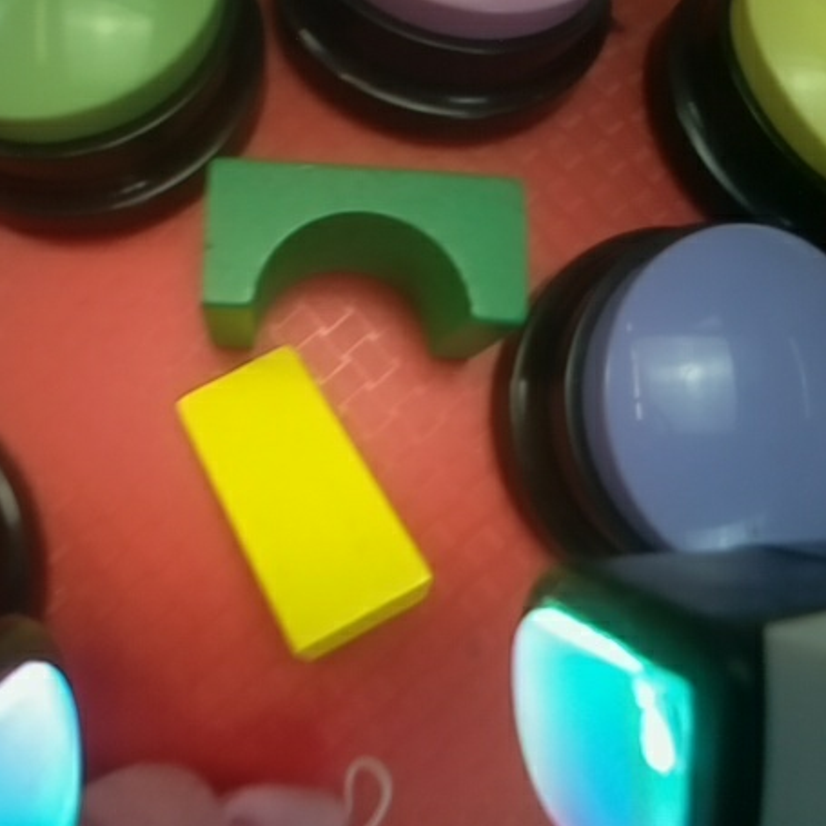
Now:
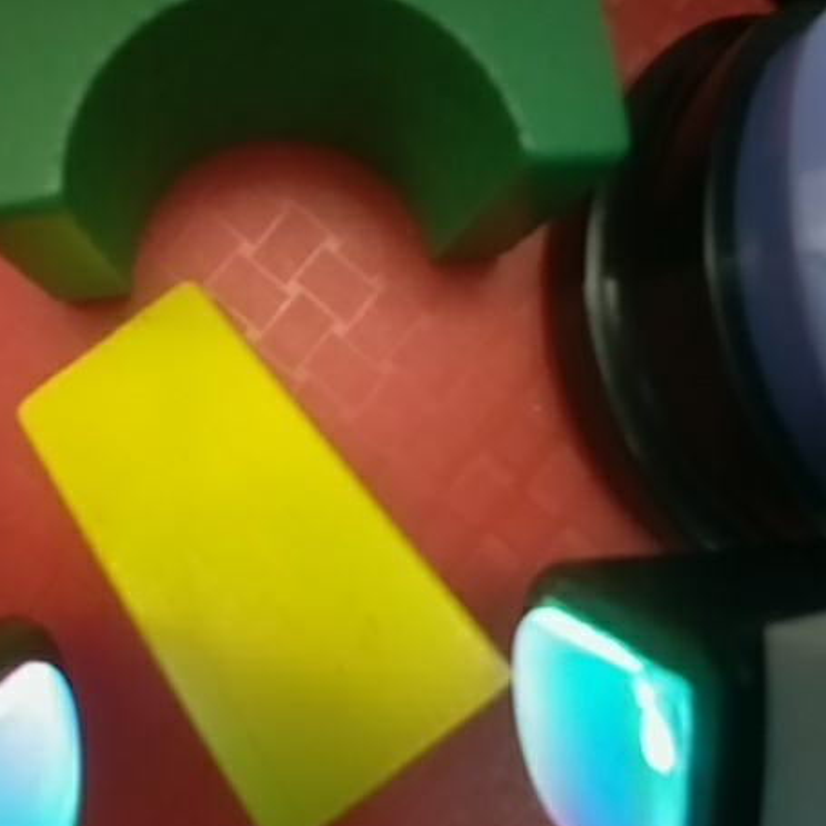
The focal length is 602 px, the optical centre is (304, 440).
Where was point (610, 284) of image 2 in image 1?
[522, 384]
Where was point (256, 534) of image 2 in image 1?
[309, 487]
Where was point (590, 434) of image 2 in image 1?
[507, 470]
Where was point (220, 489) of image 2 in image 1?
[292, 461]
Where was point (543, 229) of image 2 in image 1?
[497, 344]
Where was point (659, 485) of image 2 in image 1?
[539, 502]
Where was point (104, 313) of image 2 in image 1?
[235, 355]
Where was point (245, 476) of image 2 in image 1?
[307, 456]
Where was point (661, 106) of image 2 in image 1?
[571, 288]
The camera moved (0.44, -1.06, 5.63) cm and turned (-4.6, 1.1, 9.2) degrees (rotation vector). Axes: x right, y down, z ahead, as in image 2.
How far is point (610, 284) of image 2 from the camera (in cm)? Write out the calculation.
Same point in image 1: (522, 384)
Lens distortion: small
Corrected for the turn = (522, 384) rotated by (4.6, -1.1, -9.2) degrees = (496, 302)
Disparity in x = 496 - 610 = -114 px
Pixels from centre = 496 - 304 = 192 px
Depth = (focal length × move right - pixels from centre × move ahead) / disparity = (602 × 0.44 - 192 × 5.63) / (-114) = (264.88 - 1080.96) / (-114) = -816.08 / (-114) = 7.2 cm
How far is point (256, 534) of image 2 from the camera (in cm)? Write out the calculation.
Same point in image 1: (309, 487)
Lens distortion: small
Corrected for the turn = (309, 487) rotated by (4.6, -1.1, -9.2) degrees = (301, 438)
Disparity in y = 438 - 534 = -96 px
Pixels from centre = 438 - 440 = -2 px
Depth = (focal length × move down - pixels from centre × move ahead) / disparity = (602 × (-1.06) - (-2) × 5.63) / (-96) = (-638.12 - (-11.26)) / (-96) = -626.86 / (-96) = 6.5 cm
